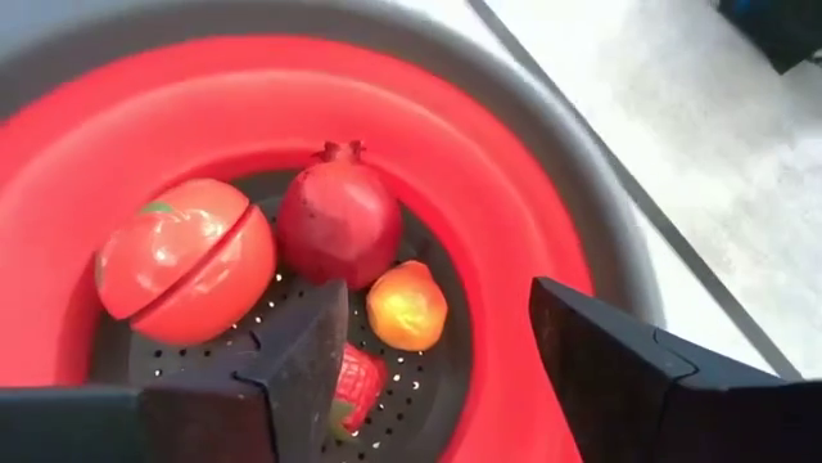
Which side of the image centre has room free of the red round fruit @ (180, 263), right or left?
right
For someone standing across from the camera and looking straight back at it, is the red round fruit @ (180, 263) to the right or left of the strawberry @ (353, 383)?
right
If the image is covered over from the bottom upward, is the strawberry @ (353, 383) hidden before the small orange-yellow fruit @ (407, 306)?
yes
